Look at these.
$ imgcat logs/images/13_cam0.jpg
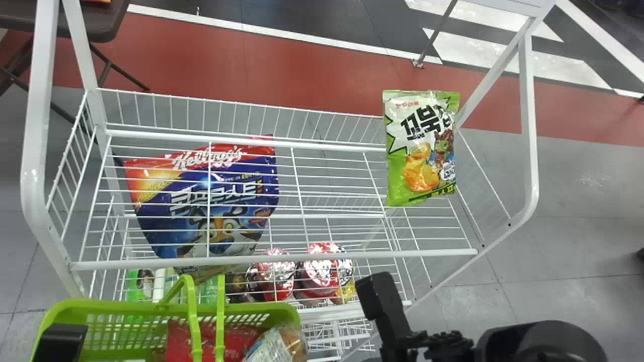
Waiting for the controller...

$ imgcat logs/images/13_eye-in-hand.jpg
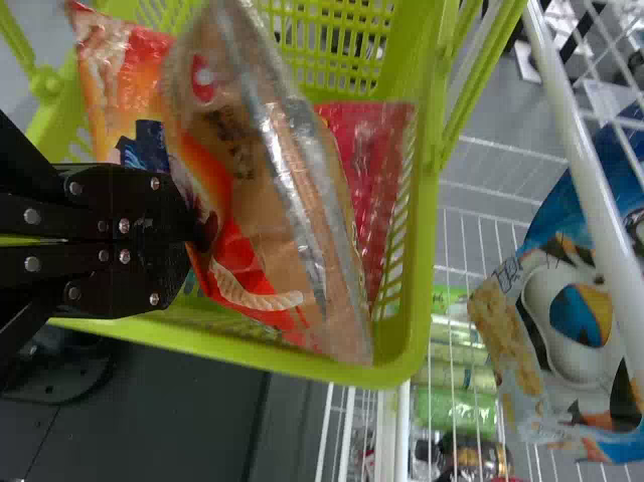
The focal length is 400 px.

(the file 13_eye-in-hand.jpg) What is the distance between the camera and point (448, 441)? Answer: About 58.0 cm
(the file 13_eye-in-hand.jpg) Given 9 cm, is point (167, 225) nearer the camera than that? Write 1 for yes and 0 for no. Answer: 0
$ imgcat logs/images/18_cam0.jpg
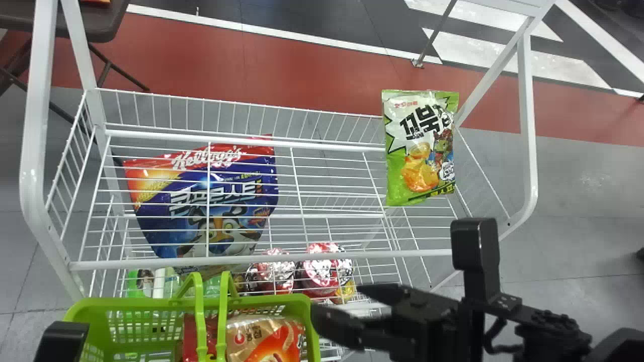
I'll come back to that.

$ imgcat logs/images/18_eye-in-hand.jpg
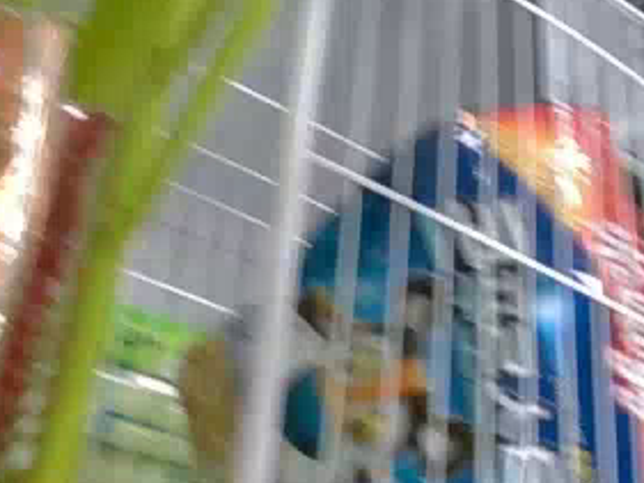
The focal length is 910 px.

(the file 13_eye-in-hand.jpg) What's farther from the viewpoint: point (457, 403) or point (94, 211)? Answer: Point (457, 403)
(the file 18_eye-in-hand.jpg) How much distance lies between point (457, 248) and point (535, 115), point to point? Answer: About 8.9 cm
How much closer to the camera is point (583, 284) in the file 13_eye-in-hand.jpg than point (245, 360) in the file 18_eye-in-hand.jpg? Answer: 21.1 cm
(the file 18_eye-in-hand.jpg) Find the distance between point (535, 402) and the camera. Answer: About 43.7 cm
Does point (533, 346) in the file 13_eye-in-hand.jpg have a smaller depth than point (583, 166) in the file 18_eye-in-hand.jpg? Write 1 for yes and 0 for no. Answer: 1
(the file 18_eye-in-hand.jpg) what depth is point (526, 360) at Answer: About 44.4 cm
